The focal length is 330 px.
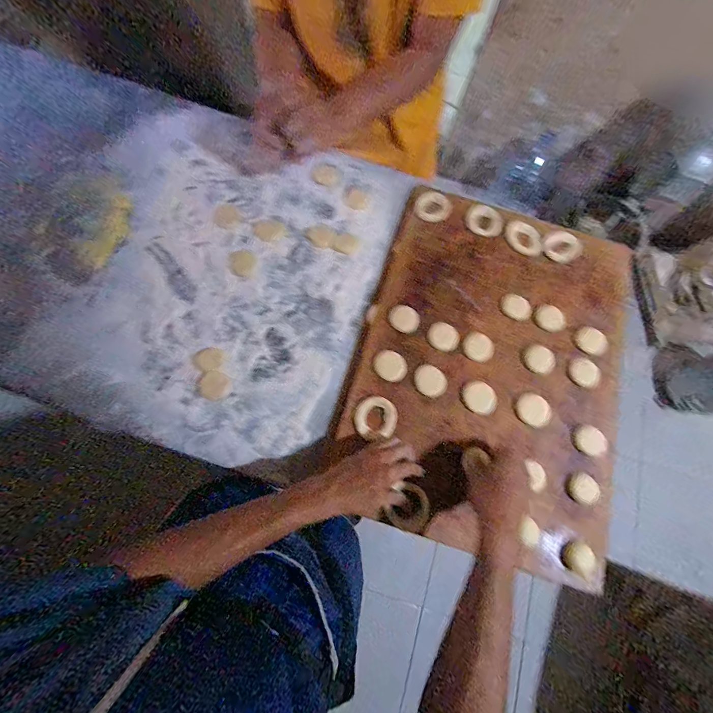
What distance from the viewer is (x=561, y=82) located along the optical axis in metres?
1.38

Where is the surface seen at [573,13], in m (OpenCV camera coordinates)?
(0.814, -1.285, 1.252)

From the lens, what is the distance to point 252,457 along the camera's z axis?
1.682 feet

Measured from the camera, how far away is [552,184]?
5.101ft

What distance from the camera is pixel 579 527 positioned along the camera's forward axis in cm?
48.7

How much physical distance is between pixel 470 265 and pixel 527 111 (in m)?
1.40

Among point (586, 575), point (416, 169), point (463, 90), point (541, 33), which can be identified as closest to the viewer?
point (586, 575)

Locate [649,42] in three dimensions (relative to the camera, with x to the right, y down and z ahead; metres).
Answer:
(1.070, -1.146, 1.218)

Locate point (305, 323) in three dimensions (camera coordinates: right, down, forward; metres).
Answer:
(-0.089, -0.058, 0.582)

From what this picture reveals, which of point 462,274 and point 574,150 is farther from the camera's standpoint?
point 574,150

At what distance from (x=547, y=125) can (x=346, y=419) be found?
1.69 meters

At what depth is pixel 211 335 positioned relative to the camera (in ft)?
1.84

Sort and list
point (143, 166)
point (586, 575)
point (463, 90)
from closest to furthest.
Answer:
1. point (586, 575)
2. point (143, 166)
3. point (463, 90)

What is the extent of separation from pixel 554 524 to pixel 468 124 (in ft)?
5.86

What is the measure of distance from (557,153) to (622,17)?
43.5cm

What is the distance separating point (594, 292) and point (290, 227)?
572mm

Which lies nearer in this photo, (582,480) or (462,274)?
(582,480)

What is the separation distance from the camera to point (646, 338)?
64.20 inches

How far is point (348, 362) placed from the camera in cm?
56.5

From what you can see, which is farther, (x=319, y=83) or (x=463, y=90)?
(x=463, y=90)

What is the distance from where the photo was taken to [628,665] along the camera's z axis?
1.318 ft

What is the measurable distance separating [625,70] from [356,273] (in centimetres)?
158.4

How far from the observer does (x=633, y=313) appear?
63.34 inches
